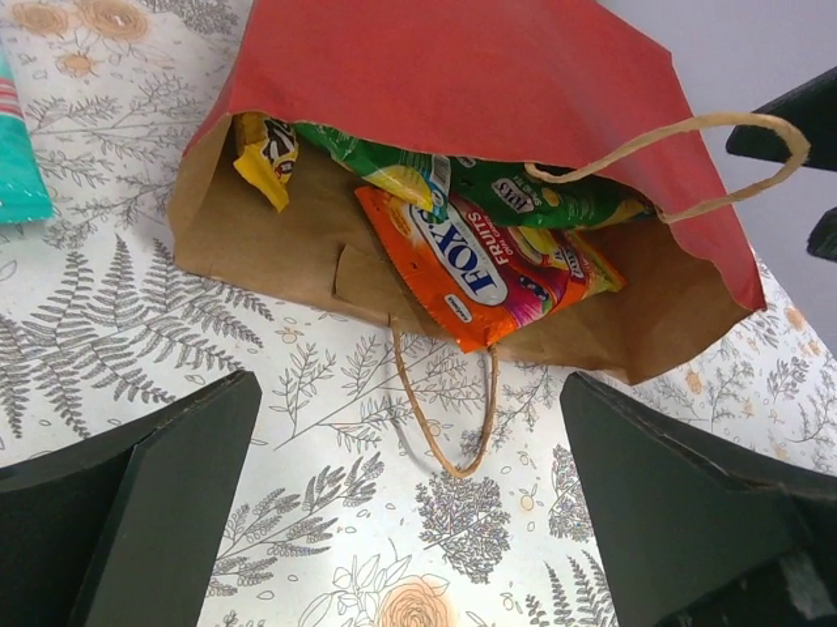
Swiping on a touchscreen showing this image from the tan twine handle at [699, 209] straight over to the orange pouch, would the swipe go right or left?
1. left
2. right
1.
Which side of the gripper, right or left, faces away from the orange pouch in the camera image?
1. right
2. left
2.
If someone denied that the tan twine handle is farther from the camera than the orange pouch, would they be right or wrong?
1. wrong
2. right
2.
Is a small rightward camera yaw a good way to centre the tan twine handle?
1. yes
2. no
1.
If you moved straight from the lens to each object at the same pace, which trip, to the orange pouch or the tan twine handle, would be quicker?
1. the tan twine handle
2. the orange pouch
1.
